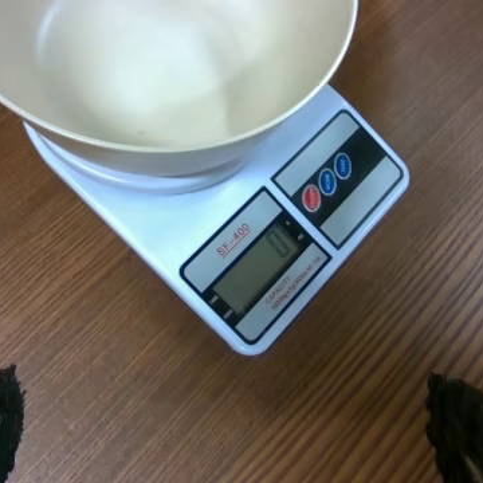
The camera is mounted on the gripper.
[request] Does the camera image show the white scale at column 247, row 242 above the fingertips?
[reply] Yes.
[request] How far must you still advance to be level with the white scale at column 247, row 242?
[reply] The white scale at column 247, row 242 is 5.5 inches ahead.
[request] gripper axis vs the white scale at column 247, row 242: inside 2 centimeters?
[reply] no
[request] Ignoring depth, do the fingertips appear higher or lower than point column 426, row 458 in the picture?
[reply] The fingertips are higher in the picture.
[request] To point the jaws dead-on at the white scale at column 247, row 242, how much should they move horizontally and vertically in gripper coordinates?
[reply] It's 0.3 inches right and 1.2 inches down.
